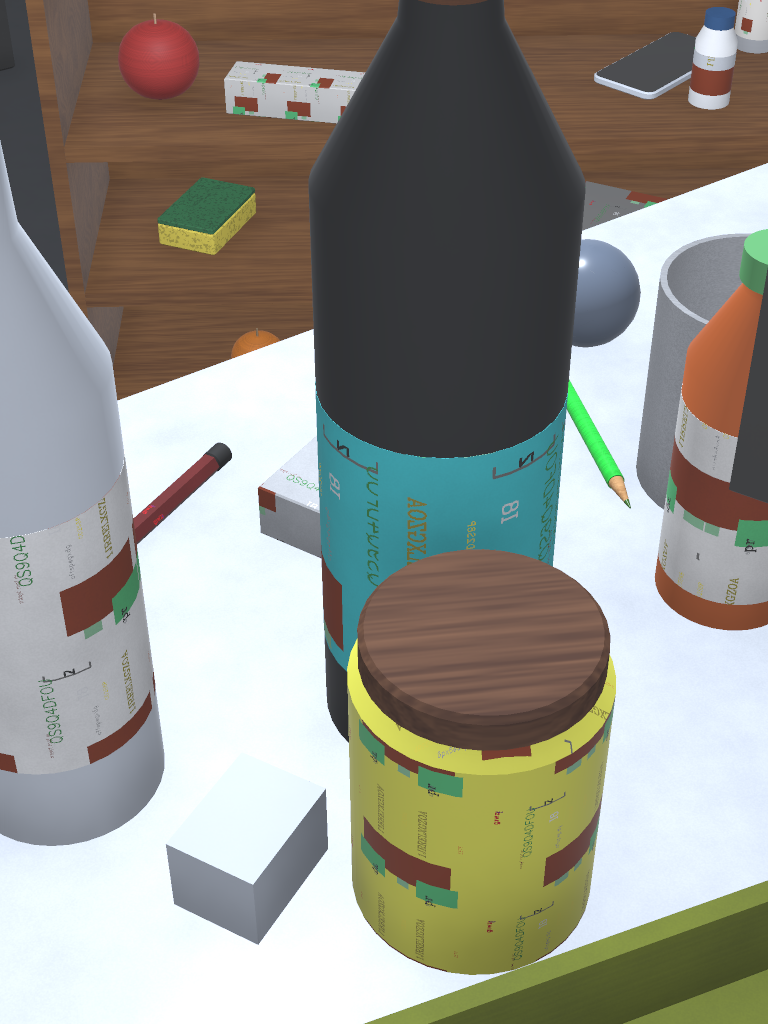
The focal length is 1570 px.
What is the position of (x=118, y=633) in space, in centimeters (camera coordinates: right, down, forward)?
(-9.2, 4.2, 54.1)

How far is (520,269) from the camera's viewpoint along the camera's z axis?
0.475 meters

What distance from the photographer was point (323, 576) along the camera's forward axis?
59.3cm

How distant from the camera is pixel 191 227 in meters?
1.727

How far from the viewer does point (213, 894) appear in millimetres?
547

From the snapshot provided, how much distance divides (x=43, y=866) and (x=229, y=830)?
0.262ft

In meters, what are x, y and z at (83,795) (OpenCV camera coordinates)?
(-0.109, 0.103, 0.572)

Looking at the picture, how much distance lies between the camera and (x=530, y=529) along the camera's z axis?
55.0cm

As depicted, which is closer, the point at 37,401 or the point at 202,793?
the point at 37,401

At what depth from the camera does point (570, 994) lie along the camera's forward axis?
49.9 centimetres

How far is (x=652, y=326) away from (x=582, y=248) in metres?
0.073

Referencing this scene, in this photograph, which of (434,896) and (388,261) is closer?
(388,261)

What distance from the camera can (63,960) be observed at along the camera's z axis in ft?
1.793

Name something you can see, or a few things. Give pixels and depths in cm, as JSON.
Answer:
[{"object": "jar", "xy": [477, 758], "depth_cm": 47.1}, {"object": "block", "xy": [248, 847], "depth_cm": 54.2}]

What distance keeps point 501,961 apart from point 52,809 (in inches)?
6.75

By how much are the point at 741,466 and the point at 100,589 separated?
0.226 m

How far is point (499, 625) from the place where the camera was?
0.492 metres

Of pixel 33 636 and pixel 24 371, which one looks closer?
pixel 24 371
